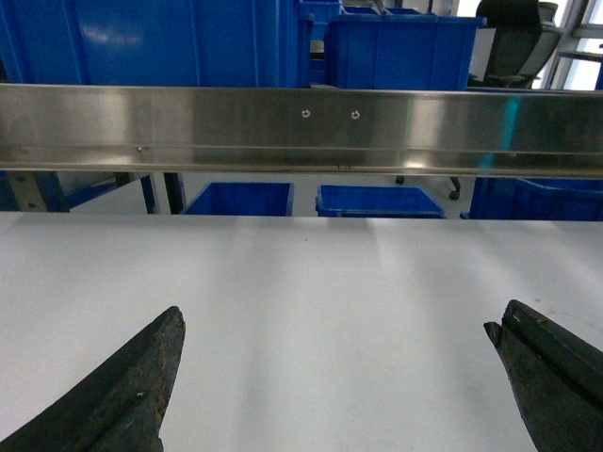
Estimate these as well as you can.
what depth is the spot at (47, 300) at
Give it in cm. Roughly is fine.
40 cm
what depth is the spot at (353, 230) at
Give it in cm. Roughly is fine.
53 cm
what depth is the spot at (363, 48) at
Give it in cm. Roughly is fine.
88 cm
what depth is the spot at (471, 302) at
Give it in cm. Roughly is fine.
41 cm
